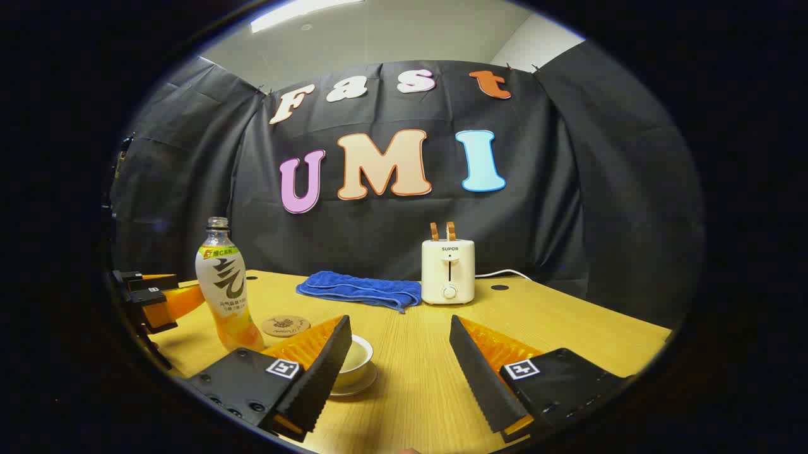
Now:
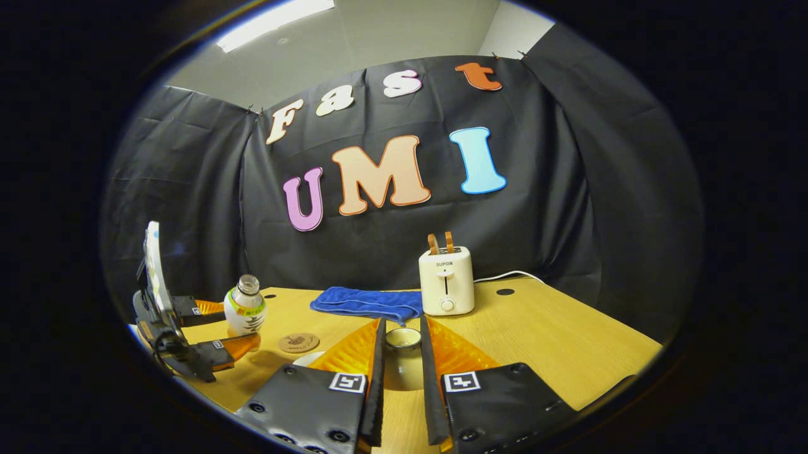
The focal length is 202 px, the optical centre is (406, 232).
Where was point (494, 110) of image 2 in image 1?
[501, 116]
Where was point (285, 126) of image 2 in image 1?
[292, 108]
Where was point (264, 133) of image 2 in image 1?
[269, 114]
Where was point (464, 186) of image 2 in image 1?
[465, 183]
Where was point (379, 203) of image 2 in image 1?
[379, 190]
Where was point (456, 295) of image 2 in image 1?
[458, 283]
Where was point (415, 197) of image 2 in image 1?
[416, 188]
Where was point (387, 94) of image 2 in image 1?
[400, 89]
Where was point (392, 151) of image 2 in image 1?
[398, 142]
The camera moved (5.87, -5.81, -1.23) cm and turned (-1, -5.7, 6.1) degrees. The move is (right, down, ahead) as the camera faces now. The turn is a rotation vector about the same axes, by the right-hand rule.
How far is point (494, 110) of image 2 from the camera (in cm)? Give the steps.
Match in image 1: (501, 116)
Lens distortion: too large to triangulate
Estimated depth ~ 67.3 cm
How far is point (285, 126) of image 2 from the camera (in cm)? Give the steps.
Match in image 1: (292, 108)
Lens distortion: too large to triangulate
Estimated depth ~ 100.6 cm
